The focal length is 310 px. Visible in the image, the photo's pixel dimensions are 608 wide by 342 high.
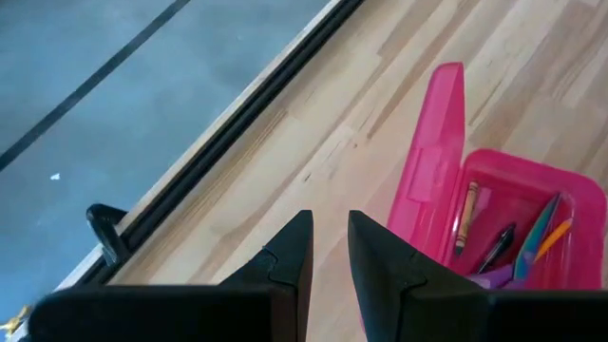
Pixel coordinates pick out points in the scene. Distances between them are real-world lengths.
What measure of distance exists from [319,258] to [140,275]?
216 millimetres

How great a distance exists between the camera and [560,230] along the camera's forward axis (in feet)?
1.078

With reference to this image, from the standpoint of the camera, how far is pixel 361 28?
0.466 m

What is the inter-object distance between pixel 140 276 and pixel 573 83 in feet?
1.987

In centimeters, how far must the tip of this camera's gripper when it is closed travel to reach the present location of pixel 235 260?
28.3

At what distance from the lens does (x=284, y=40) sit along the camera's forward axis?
1647mm

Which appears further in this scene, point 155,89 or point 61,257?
point 155,89

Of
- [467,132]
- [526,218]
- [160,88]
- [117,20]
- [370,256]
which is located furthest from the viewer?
[117,20]

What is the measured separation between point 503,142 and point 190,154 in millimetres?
400

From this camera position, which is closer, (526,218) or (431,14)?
(526,218)

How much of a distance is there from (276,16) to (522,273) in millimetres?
1757

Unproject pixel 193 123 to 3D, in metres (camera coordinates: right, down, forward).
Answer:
(-0.556, -0.252, 1.512)

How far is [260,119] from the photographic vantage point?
1.396ft

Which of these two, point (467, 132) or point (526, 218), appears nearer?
point (526, 218)

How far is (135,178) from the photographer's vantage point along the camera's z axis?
143.2cm

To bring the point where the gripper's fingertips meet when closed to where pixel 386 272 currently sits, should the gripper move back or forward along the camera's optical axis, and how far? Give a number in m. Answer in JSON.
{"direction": "back", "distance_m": 0.042}

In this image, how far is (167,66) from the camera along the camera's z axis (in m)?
1.658

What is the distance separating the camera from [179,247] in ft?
1.223

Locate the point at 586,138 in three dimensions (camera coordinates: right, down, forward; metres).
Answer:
(0.347, -0.044, 0.376)

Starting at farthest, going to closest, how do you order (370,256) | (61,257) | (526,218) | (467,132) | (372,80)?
(61,257) > (372,80) > (467,132) > (526,218) > (370,256)

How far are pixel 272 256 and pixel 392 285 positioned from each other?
0.089ft

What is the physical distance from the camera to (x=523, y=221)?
1.134 ft

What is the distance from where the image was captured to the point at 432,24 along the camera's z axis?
458 millimetres

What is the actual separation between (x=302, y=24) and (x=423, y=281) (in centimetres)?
182.4

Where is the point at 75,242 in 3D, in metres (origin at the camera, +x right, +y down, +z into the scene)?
(-1.020, 0.303, 1.346)

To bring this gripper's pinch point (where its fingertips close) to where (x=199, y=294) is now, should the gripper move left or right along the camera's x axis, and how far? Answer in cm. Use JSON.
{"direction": "left", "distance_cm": 2.2}

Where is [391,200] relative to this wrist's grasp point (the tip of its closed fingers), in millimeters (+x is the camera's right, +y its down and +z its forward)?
(93, 13, 261)
